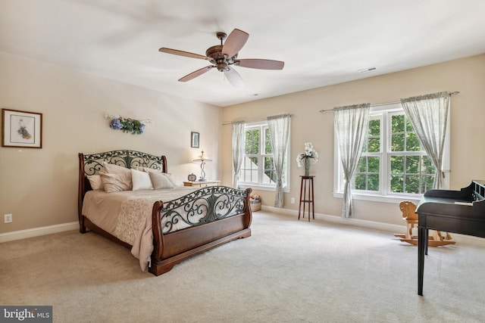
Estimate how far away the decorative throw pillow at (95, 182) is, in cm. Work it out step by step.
Opposite edges: (92, 174), (96, 190)
Physical span ≈ 26.9 cm
Apparent span = √((96 − 92)² + (190 − 174)²) = 16 px
Focal length ≈ 230 px
Depth = focal length × physical span ÷ apparent span = 230 × 26.9 ÷ 16 = 386.7 cm
